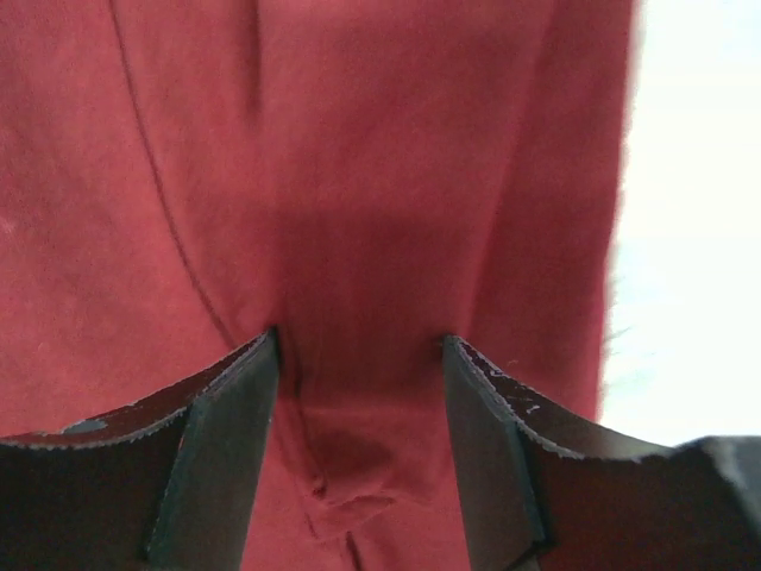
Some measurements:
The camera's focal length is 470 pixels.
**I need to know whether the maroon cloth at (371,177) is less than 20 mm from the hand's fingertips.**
No

